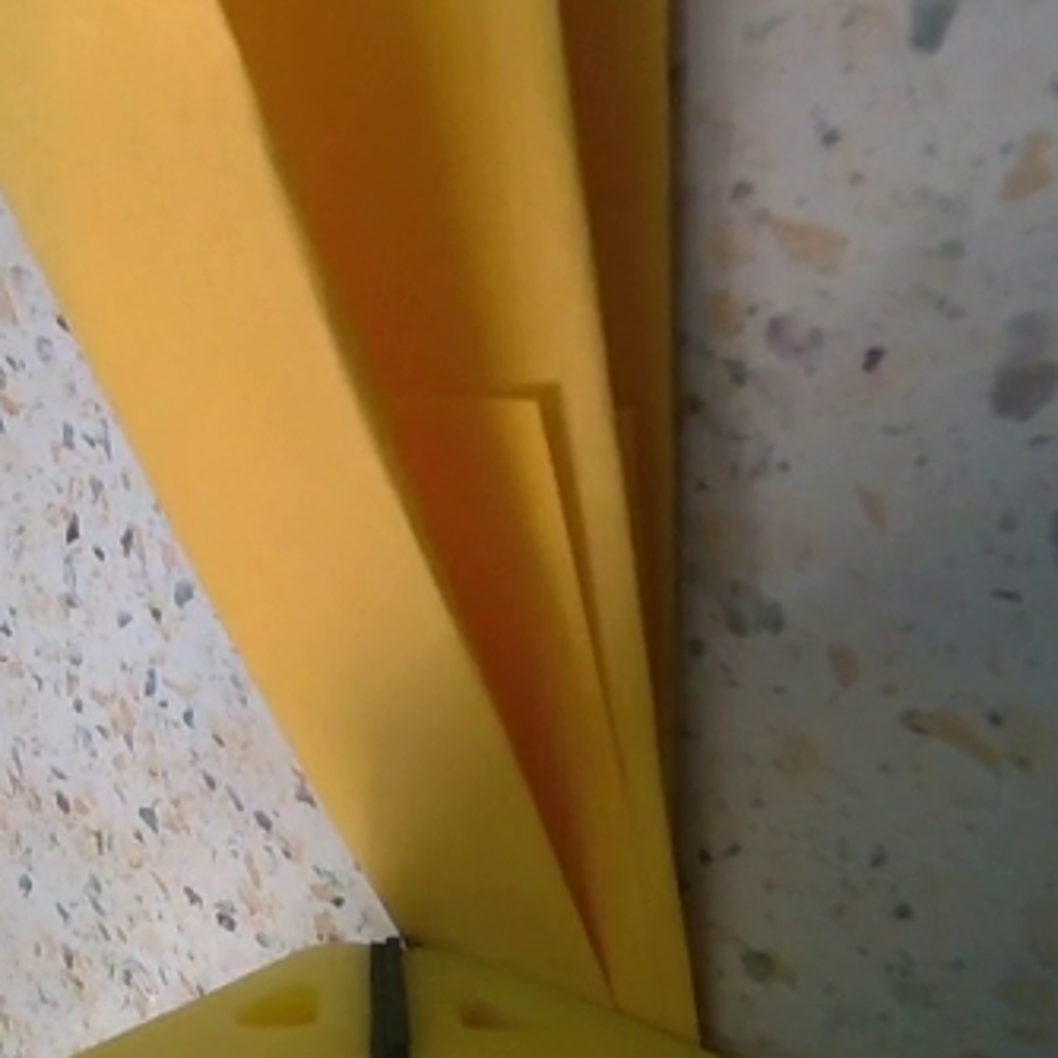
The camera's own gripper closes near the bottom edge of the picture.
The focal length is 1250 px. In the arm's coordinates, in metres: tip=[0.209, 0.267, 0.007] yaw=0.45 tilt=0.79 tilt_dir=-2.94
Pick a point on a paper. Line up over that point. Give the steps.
Paper: at (315, 258)
Going straight down, the gripper lands at: (422, 998)
Error right in the picture ≈ 0.001 m
Error up in the picture ≈ 0.055 m
Picture right, in the arm's axes = (cos(yaw), sin(yaw)) = (cos(0.45), sin(0.45)) = (0.900, 0.435)
Picture up, in the arm's axes = (-sin(yaw), cos(yaw)) = (-0.435, 0.900)
Move = error right * picture right + error up * picture up = 0.001 * (0.900, 0.435) + 0.055 * (-0.435, 0.900) = (-0.023, 0.050) m
Goal = tip + move = (0.209, 0.267) + (-0.023, 0.050) = (0.186, 0.317) m
Distance to move = sqrt((-0.023)^2 + 0.050^2) = 0.055 m
Lined up before moving (within 0.02 m)? 0.055 >= 0.02, so no
